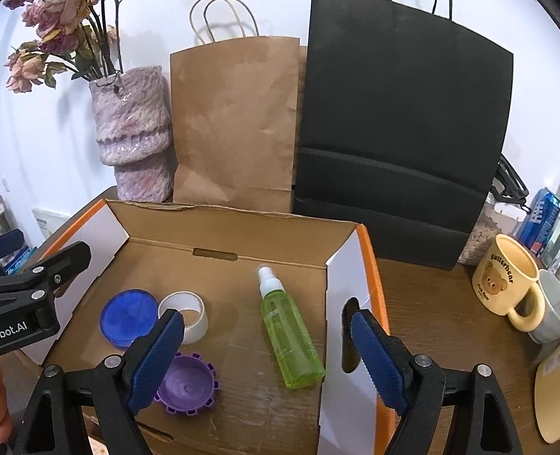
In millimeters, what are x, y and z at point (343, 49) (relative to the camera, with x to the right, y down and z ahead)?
(67, -182, 192)

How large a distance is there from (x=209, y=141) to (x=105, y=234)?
0.627ft

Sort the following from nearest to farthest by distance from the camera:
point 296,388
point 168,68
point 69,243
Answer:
1. point 296,388
2. point 69,243
3. point 168,68

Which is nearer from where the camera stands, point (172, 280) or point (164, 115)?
point (172, 280)

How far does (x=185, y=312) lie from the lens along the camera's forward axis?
21.2cm

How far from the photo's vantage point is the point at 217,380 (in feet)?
0.536

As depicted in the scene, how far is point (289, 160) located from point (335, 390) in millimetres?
265

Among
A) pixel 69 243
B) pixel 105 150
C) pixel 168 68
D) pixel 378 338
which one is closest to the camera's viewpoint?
pixel 378 338

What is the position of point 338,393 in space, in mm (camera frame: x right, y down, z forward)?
(44, 118, 141)

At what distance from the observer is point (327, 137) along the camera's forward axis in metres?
0.246

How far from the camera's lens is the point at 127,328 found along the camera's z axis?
17.5 centimetres

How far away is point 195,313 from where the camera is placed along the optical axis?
211mm

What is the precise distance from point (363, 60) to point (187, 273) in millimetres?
302

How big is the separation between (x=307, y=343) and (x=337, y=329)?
34 millimetres

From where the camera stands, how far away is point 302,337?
17.4cm

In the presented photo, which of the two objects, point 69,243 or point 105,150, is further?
point 105,150

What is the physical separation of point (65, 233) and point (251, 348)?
0.795ft

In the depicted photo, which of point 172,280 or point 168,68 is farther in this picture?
point 168,68

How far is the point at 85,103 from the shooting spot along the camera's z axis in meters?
0.369

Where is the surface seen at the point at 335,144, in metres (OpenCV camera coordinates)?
(0.060, -0.091, 0.249)

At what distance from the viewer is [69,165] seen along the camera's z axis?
0.479 metres

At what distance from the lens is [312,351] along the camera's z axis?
0.165 metres

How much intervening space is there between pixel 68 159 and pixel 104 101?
1.350 feet
